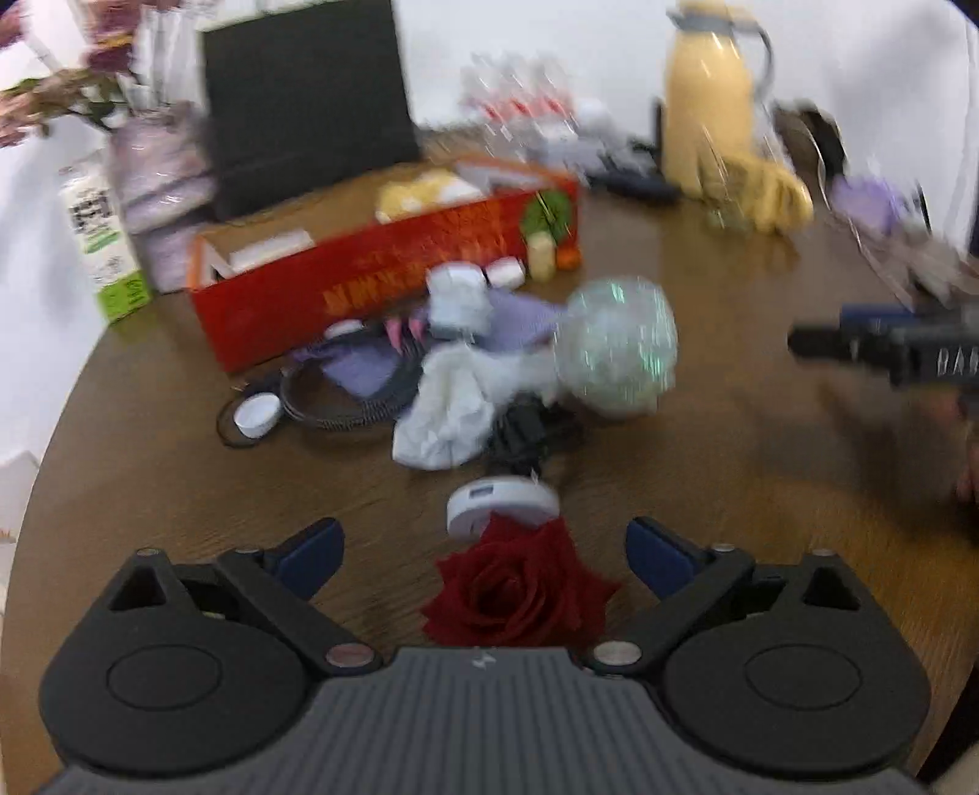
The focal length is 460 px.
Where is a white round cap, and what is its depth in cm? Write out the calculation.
Location: (502, 502)
Edge pixels: (446, 516), (555, 492)
Apparent size = √((555 − 446)² + (516 − 492)²) = 112 px
Physical size ≈ 3.6 cm
Depth = focal length × physical size / apparent size = 460 × 3.6 / 112 = 14.8 cm
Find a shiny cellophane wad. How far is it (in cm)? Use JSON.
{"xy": [615, 348], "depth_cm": 19.0}
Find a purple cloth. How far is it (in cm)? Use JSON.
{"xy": [521, 318], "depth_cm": 29.6}
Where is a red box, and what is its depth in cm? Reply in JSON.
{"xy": [366, 294], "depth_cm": 31.4}
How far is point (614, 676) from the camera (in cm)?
5.6
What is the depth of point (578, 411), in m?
0.225
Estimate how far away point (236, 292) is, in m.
0.258
